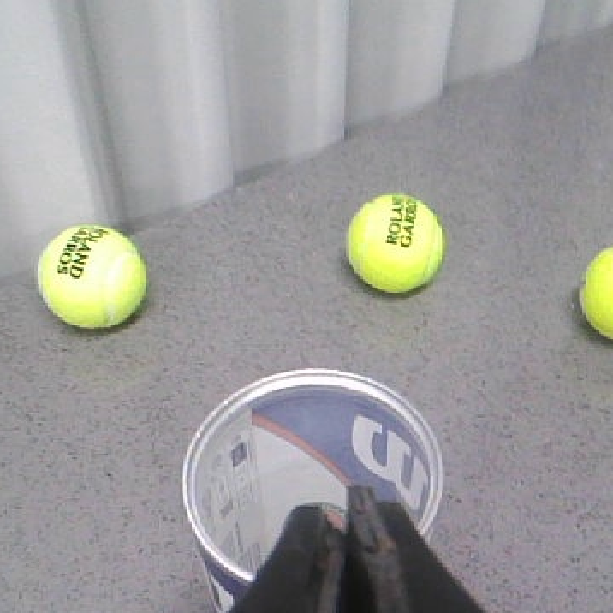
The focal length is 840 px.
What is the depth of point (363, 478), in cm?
29.8
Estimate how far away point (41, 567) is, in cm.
44.3
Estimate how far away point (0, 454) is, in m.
0.491
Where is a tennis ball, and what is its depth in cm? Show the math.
Pixel: (91, 271)
Opposite edges: (38, 282), (145, 270)
Span in the image = sqrt((145 - 38)**2 + (282 - 270)**2) = 108 px
Actual span ~ 6.5 cm
Distance from the camera = focal length * actual span / span in the image = 840 * 6.5 / 108 = 50.6 cm
